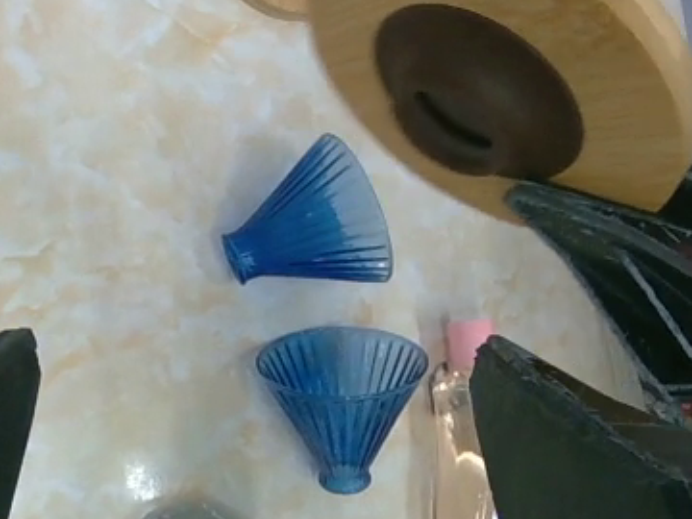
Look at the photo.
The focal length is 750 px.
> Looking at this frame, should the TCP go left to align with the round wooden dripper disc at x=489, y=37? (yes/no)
no
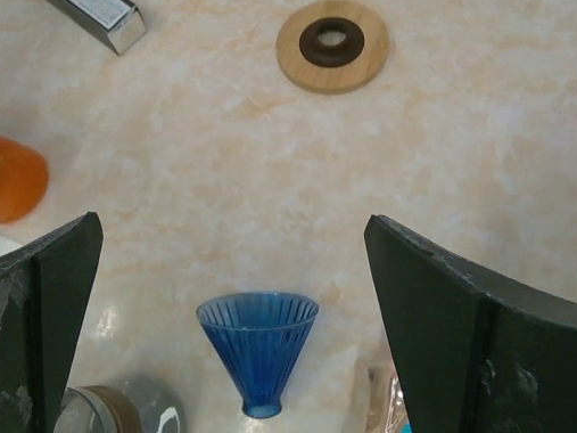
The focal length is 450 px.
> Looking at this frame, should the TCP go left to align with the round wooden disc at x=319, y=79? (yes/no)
no
